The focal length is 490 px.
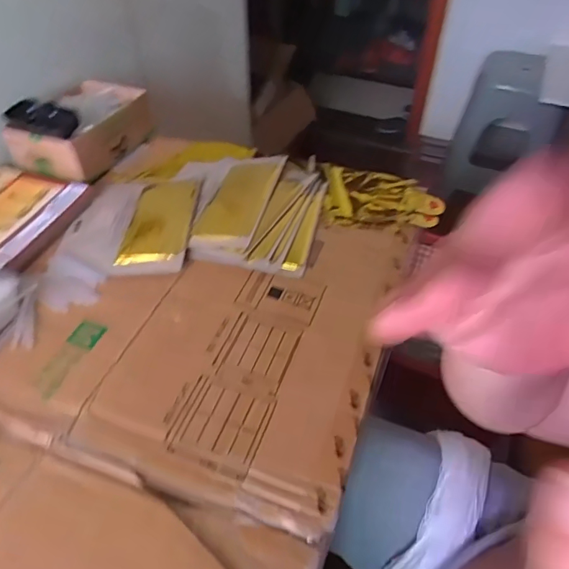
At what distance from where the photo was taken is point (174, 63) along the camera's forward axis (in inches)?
56.85

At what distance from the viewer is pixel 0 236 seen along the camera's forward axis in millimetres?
589

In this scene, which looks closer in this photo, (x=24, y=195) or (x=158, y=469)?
(x=158, y=469)

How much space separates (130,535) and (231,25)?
1.379 meters

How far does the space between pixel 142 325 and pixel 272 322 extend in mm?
140

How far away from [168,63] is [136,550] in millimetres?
1378

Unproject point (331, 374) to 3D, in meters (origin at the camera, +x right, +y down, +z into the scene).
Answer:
(0.048, 0.092, 0.499)

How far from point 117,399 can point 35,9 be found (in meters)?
1.005

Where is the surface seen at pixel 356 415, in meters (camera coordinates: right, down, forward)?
(0.069, 0.126, 0.467)

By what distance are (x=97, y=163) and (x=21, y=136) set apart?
103 millimetres

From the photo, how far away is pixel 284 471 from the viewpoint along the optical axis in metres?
0.424

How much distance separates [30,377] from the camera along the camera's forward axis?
0.476 meters

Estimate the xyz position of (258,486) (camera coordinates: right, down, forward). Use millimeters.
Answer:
(-22, 171, 414)

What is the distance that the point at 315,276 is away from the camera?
0.594 metres

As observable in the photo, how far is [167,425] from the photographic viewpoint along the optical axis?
447 mm

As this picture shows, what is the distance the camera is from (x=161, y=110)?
63.13 inches

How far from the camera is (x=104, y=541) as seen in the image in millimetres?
374

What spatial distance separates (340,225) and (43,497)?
462mm

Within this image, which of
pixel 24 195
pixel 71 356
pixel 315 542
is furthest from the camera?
pixel 24 195

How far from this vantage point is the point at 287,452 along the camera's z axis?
1.434 feet

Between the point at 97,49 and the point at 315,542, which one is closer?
the point at 315,542

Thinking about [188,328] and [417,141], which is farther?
[417,141]

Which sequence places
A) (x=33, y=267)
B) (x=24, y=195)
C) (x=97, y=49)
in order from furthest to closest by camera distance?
(x=97, y=49) > (x=24, y=195) > (x=33, y=267)
